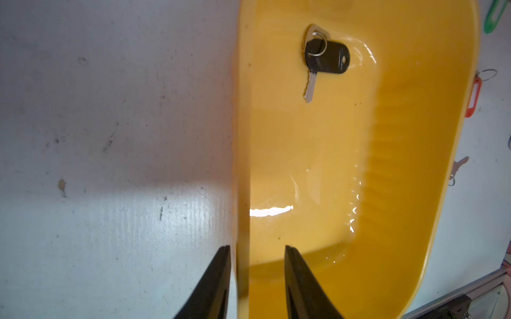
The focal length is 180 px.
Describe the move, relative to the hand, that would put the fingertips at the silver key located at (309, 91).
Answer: right by 4.4 centimeters, then up by 6.7 centimeters, then forward by 9.1 centimeters
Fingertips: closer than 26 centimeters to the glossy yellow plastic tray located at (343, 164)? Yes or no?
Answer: yes
